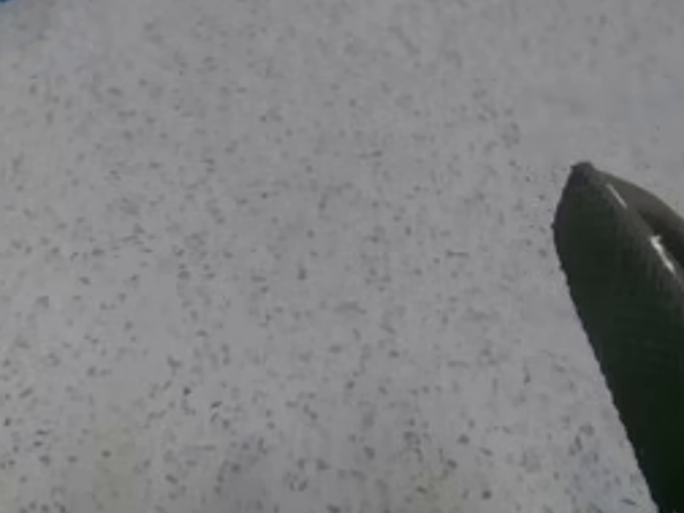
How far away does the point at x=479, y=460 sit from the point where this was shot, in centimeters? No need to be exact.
29 centimeters.
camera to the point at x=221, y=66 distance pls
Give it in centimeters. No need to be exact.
40 centimeters.
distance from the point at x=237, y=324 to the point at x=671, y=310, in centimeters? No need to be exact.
22 centimeters.
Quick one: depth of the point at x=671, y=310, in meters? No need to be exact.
0.10 meters.
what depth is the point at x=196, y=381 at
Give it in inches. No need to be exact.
12 inches.
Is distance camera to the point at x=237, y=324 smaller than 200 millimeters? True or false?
False.
